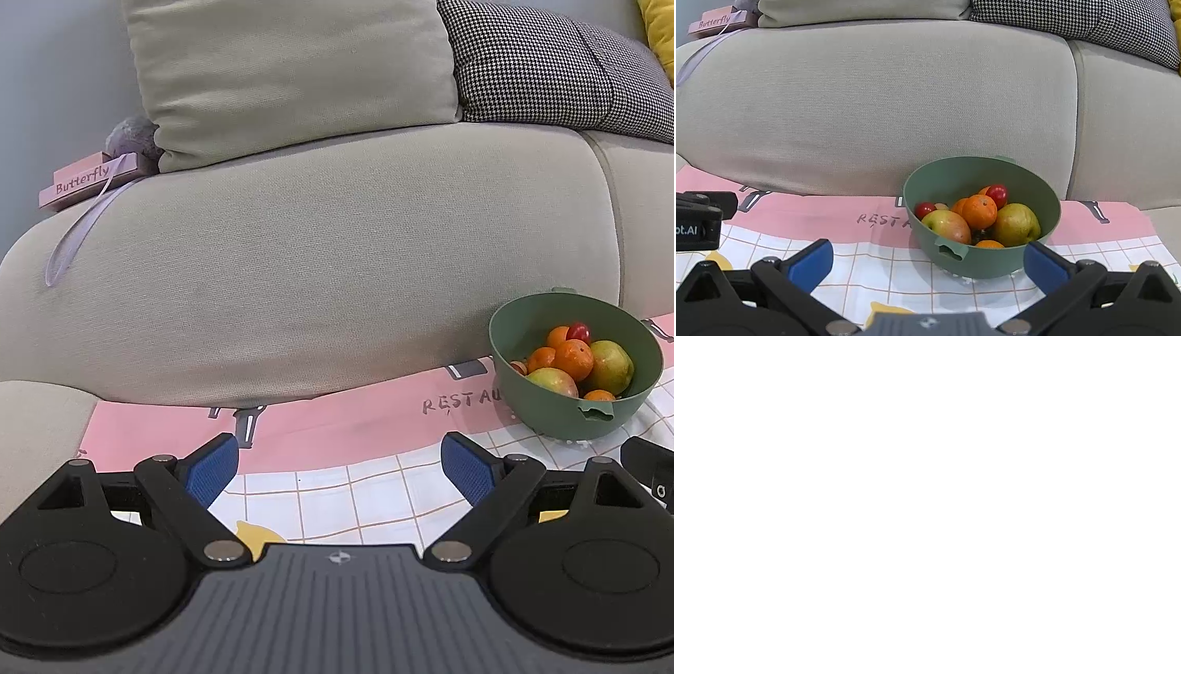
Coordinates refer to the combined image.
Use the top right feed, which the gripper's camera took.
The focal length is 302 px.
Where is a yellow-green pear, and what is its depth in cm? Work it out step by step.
Pixel: (1015, 224)
Opposite edges: (992, 228), (1038, 220)
Size in the image = √((1038 − 992)² + (228 − 220)²) = 47 px
Physical size ≈ 5.9 cm
Distance from the camera = focal length × physical size / size in the image = 302 × 5.9 / 47 = 37.9 cm
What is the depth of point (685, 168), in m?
0.432
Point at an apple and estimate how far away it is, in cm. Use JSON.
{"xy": [948, 226], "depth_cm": 33.6}
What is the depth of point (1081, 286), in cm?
7.3
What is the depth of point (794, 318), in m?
0.062
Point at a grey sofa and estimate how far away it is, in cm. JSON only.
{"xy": [863, 96], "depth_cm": 43.6}
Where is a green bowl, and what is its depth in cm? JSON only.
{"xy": [1047, 193], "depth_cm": 38.1}
